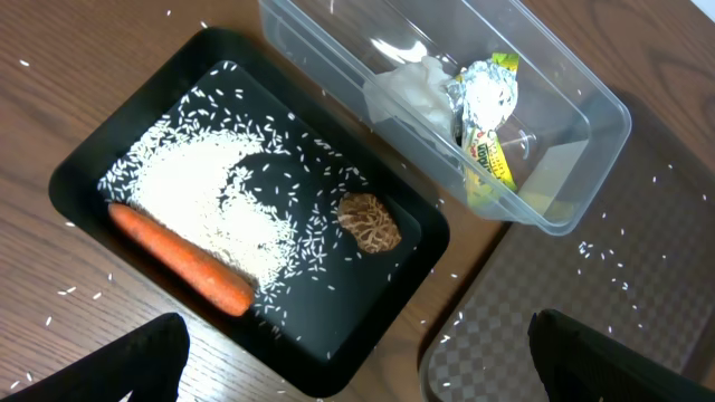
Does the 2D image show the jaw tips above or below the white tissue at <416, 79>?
The jaw tips appear below the white tissue at <416, 79> in the 2D image.

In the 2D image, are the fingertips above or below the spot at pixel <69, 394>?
In the 2D image, the fingertips are above the spot at pixel <69, 394>.

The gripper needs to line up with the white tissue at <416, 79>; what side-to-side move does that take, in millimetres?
53 mm to the right or so.

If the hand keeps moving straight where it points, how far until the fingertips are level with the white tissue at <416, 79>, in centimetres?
The white tissue at <416, 79>: 29 cm.

